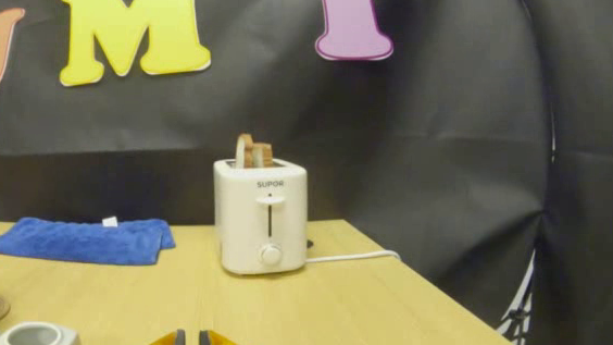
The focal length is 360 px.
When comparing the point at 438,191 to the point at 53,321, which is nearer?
the point at 53,321

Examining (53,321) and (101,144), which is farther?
(101,144)

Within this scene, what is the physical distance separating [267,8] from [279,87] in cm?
19.5

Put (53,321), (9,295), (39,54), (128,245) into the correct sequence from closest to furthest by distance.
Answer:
(53,321) → (9,295) → (128,245) → (39,54)

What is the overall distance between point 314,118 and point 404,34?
0.923 feet

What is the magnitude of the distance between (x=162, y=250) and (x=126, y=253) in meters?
0.066

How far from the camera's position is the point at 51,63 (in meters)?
0.596

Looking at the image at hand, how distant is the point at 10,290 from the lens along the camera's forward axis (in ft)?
1.005

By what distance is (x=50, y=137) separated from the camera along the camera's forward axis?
606 millimetres

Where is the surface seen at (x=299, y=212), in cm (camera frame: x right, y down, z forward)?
(-0.9, 6.2, 47.2)

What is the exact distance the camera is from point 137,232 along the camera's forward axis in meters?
0.586

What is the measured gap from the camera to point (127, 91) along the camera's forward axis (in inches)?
24.69

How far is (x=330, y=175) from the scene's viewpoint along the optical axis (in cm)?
71.2

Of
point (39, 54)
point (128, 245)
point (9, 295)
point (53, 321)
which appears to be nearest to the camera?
point (53, 321)

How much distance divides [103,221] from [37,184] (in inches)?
7.89

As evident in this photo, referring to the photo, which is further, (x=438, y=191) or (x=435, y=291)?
(x=438, y=191)

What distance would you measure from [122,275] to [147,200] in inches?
10.37

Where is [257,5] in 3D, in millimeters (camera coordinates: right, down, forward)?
(-77, -389, 637)

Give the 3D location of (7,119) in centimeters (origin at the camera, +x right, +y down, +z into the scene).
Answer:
(-69.4, -15.9, 58.3)

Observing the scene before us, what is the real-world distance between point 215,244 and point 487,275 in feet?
1.902

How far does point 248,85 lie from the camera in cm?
64.8

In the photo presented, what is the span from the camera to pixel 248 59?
644 millimetres

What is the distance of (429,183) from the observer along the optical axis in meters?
0.690
